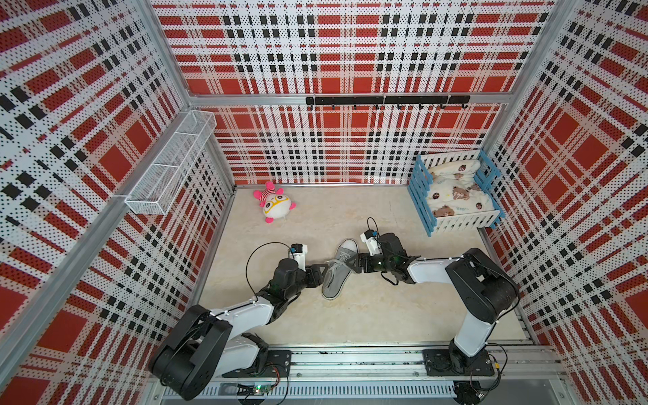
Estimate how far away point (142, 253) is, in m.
0.718
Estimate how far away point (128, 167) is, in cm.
67.6
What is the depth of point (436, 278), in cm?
61.2
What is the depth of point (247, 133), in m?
1.062
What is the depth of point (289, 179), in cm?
128.2
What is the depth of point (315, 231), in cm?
107.7
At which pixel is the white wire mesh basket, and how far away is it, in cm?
(150, 196), 69.1 cm
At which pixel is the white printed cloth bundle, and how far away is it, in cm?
(453, 189), 106.3 cm
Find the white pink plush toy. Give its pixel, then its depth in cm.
(274, 204), 106.1 cm
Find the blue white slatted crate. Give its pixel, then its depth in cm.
(444, 225), 102.1 cm
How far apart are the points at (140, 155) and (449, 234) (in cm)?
112.4
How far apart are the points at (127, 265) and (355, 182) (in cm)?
95.0
